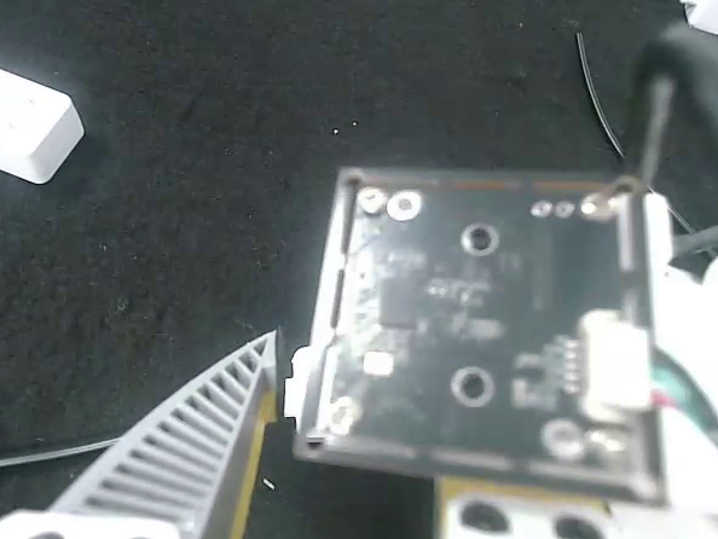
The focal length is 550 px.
Question: Check: the spot at (139, 70) nearer than 4 inches to camera?
Answer: no

Question: Report the depth value at the spot at (633, 21).
Answer: Maybe 11.4 inches.

Question: The spot at (137, 45) is it farther from camera than the spot at (212, 508)?
Answer: yes

Question: Would the spot at (488, 220) be more than 7 inches from the camera in this shot?
Answer: no

Question: Check which of the spot at (13, 279) and the spot at (392, 405) is farther from the camera.
Answer: I think the spot at (13, 279).

